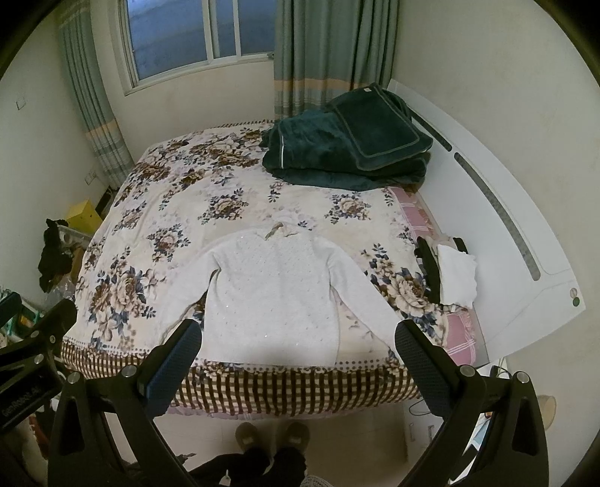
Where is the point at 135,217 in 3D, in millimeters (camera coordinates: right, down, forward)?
(-837, -196, 955)

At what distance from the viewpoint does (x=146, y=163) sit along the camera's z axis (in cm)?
123.5

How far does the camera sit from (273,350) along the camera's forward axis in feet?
2.15

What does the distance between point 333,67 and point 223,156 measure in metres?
1.04

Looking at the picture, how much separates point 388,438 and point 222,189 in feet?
5.04

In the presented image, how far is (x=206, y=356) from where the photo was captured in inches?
24.90

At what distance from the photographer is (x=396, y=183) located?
1077 mm

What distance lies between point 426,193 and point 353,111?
590 millimetres

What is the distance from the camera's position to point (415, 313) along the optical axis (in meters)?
0.73

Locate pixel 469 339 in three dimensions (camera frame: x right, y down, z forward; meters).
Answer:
(0.646, 0.322, 0.650)

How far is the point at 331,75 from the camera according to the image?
1.29 meters

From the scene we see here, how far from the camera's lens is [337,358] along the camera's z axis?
0.65 metres

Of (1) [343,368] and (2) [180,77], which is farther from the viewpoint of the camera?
(2) [180,77]

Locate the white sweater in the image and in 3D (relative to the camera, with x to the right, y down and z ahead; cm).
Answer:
(270, 292), at (-9.5, 12.8, 76.9)

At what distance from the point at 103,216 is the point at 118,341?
175.4cm

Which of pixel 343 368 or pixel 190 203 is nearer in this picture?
pixel 343 368

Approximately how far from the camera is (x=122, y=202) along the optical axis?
3.379 ft

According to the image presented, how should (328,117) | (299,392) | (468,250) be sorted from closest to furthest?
(299,392) < (468,250) < (328,117)
